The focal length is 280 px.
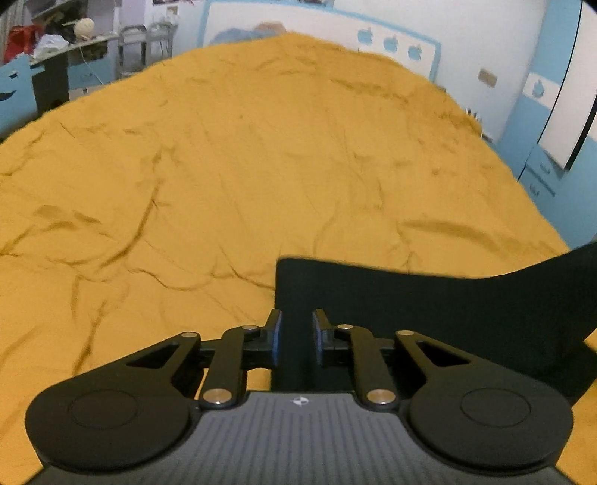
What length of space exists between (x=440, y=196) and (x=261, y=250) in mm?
344

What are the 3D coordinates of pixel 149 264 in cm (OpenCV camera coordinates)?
(-15.0, 1.6, 24.8)

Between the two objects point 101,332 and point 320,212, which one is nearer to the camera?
point 101,332

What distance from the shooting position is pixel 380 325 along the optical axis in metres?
0.22

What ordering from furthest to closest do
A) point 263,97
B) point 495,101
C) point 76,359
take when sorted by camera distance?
point 495,101 > point 263,97 > point 76,359

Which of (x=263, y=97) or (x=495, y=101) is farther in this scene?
(x=495, y=101)

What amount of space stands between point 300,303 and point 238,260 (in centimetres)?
9.0

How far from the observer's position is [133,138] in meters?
0.41

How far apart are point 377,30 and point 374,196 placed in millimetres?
1473

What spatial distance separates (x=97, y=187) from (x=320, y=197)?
1.033 ft

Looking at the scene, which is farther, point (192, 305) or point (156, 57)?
point (156, 57)

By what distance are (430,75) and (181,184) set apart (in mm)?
1697

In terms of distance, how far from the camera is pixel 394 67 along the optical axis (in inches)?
43.88

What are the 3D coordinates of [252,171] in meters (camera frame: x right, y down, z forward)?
(-0.073, -0.112, 0.399)

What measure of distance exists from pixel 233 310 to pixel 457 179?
0.54 m

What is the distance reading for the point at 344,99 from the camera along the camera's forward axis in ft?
2.74

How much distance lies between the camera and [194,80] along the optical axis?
2.289 feet

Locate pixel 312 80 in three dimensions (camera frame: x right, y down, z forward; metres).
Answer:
(0.043, -0.642, 0.948)

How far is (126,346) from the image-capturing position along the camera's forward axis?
0.18 m

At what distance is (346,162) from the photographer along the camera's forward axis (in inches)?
18.84

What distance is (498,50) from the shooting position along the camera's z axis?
1151 millimetres

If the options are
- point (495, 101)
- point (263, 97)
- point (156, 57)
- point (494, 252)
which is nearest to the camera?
point (494, 252)

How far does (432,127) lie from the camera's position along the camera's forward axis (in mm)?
832
